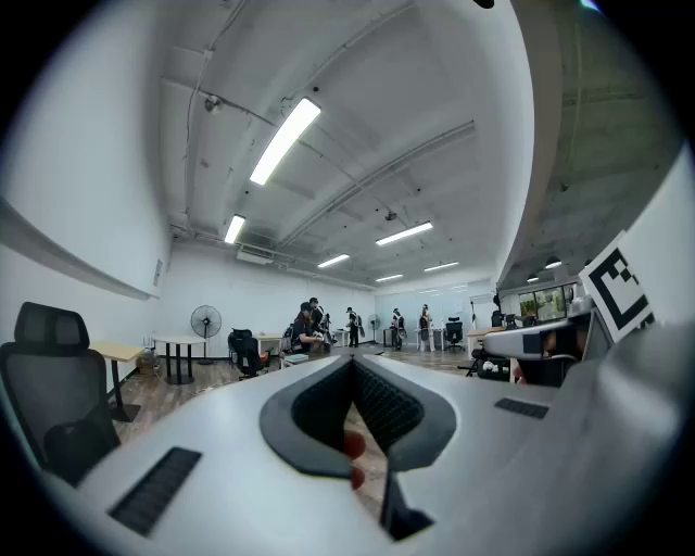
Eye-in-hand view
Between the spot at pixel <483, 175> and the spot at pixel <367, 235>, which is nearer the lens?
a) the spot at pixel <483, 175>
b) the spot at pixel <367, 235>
a
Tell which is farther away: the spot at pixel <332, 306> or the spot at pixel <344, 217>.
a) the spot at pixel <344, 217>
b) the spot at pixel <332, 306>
b
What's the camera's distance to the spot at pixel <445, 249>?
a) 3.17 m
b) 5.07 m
b
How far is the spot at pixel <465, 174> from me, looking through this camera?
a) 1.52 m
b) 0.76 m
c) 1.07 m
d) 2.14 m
d
